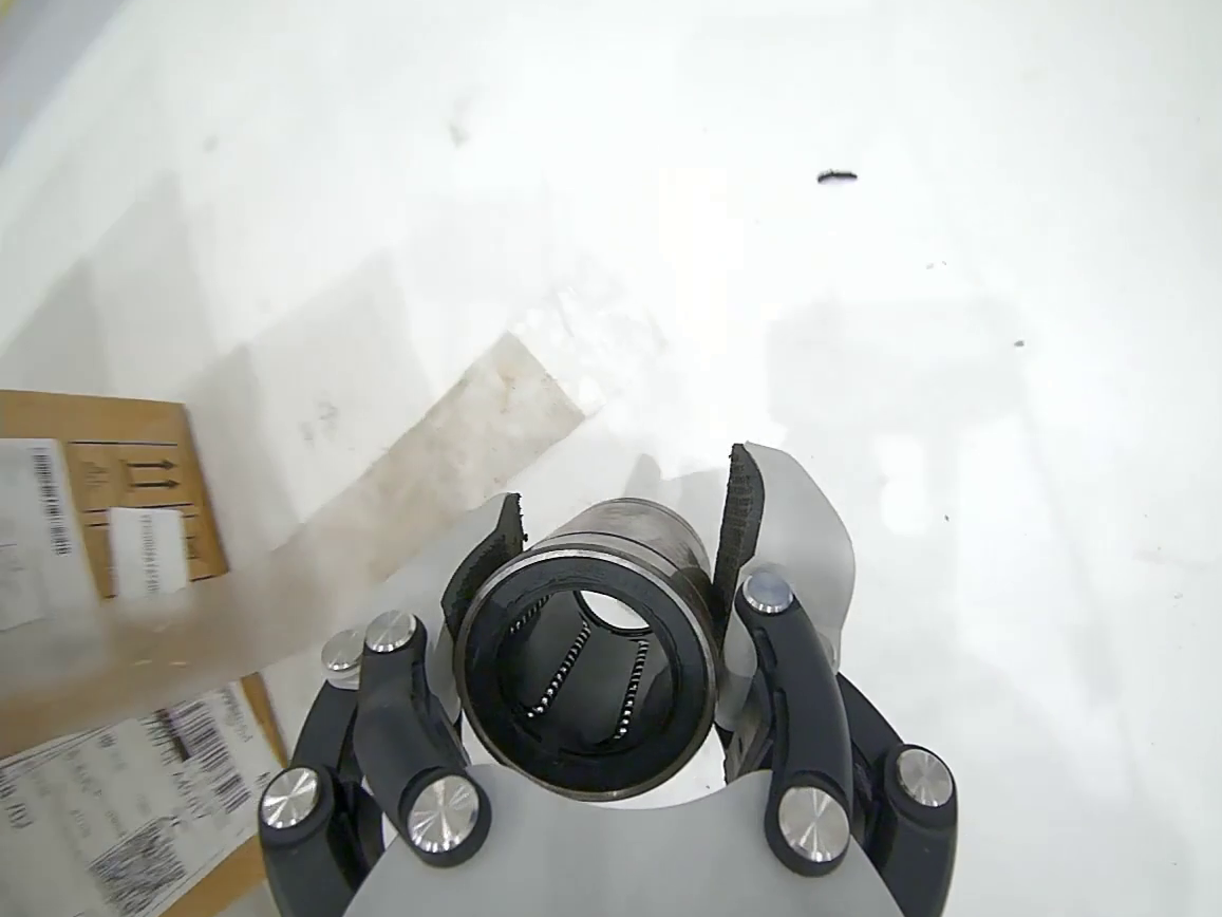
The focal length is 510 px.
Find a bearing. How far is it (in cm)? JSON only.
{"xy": [586, 670], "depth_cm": 11.1}
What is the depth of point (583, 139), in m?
0.182
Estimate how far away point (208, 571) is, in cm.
24.0
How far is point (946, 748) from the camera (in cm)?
15.7
